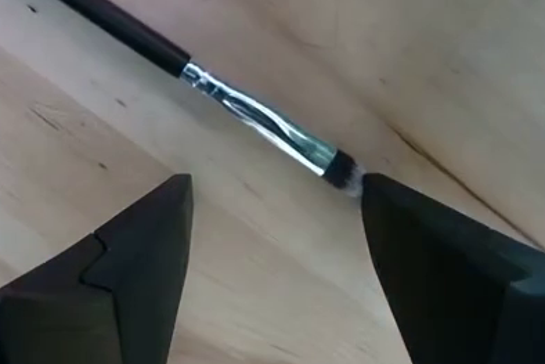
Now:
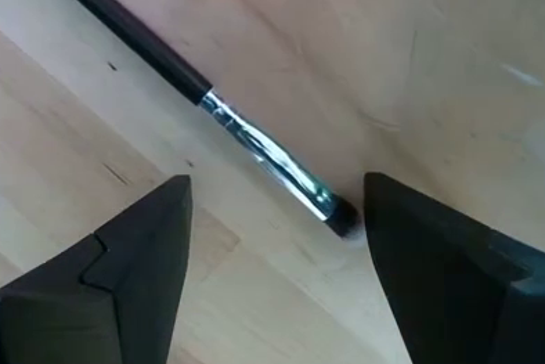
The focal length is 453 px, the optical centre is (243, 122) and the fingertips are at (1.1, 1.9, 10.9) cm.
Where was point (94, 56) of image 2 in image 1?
out of view
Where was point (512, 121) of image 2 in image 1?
[444, 34]
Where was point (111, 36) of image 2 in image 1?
out of view
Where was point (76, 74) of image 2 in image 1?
out of view
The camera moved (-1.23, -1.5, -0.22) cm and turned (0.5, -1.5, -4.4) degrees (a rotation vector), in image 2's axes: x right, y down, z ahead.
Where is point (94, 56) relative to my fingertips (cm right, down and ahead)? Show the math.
In image 1: out of view, so can't triangulate
Depth by eye ≈ 10.4 cm
Right of the camera = (x - centre x) · depth / focal length = (94 - 243) · 10.4 / 453 = -3.4 cm
Down from the camera = (y - centre y) · depth / focal length = (56 - 122) · 10.4 / 453 = -1.5 cm
From the fingertips = (right, down, depth) - fingertips = (-3.4, -1.5, 10.4) - (1.1, 1.9, 10.9) = (-4.5, -3.4, -0.5) cm
If I closed now, would that point be between the fingertips? no
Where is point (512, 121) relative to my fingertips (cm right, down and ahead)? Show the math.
In image 1: (444, 34)
Lens distortion: small
Corrected for the turn = (444, 34) rotated by (-0.5, 1.5, 4.4) degrees = (464, 53)
Disparity in y = 53 - 121 = -68 px
Pixels from centre = 53 - 122 = -69 px
Depth = (focal length · move down - pixels from centre · move ahead) / disparity = (453 · (-1.5) - (-69) · (-0.22)) / (-68) = (-679.5 - 15.18) / (-68) = -694.68 / (-68) = 10.2 cm
Right of the camera = (x - centre x) · depth / focal length = (512 - 243) · 10.2 / 453 = 6.1 cm
Down from the camera = (y - centre y) · depth / focal length = (121 - 122) · 10.2 / 453 = 0.0 cm
From the fingertips = (right, down, depth) - fingertips = (6.1, 0.0, 10.2) - (1.1, 1.9, 10.9) = (5.0, -1.9, -0.7) cm
If I closed now, would that point be between the fingertips? no
